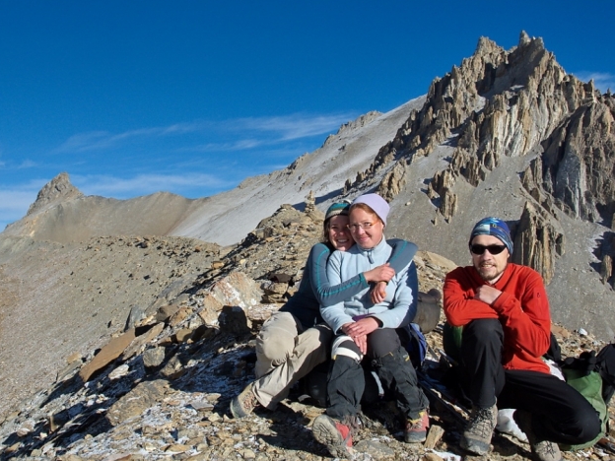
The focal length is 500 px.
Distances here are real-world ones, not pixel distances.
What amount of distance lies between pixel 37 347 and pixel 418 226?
51.0 meters

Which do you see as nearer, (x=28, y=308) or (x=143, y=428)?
(x=143, y=428)

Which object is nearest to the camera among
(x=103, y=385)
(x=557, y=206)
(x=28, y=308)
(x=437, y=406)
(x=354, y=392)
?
(x=354, y=392)

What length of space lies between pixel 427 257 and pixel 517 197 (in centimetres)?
5696

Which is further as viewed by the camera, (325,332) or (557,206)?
(557,206)

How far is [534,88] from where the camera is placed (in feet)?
240

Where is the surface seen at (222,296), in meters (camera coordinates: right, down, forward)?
(-1.58, 1.23, 9.57)

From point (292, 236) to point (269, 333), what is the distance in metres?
11.0

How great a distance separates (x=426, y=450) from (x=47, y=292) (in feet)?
89.5

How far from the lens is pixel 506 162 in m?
69.6

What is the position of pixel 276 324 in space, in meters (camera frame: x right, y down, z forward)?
(-0.30, 0.92, 4.97)

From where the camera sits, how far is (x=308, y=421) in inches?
187

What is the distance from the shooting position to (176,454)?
4233 millimetres

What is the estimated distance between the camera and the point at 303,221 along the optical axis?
18440mm

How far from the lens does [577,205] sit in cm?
6294

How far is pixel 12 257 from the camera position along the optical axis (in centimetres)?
3832

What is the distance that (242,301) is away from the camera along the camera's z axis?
9.99 metres

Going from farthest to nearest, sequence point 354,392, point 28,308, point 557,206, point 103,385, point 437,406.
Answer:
point 557,206, point 28,308, point 103,385, point 437,406, point 354,392

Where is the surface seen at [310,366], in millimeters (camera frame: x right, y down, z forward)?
(37, 1293, 4784)

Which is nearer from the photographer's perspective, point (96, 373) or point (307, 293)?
point (307, 293)

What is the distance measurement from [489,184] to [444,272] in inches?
2338

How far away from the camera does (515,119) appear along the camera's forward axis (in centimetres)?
7047

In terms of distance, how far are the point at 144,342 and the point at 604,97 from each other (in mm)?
79732
